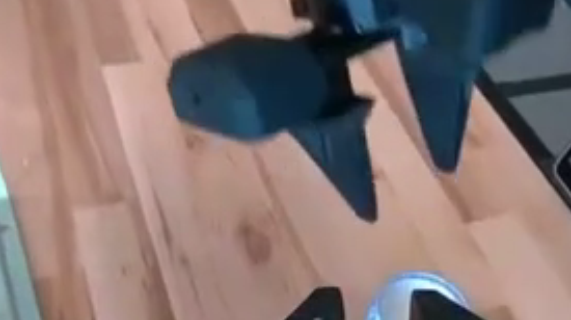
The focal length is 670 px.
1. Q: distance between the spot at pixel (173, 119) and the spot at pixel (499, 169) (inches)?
10in
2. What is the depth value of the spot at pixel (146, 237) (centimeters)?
45cm
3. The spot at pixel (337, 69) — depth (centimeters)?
27cm
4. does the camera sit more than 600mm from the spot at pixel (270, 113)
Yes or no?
no
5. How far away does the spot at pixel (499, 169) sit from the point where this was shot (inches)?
21in
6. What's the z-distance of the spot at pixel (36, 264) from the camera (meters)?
0.42m
